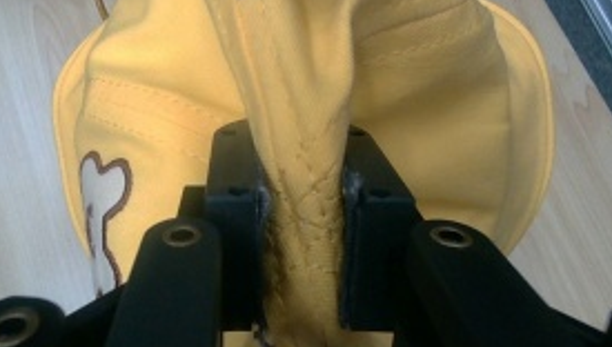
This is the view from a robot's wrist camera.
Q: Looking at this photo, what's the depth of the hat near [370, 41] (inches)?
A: 4
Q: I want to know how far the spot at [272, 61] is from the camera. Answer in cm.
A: 9
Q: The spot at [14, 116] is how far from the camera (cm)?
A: 41
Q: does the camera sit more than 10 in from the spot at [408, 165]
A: No
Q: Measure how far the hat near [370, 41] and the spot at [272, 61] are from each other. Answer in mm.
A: 35
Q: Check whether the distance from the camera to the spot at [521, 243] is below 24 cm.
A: No
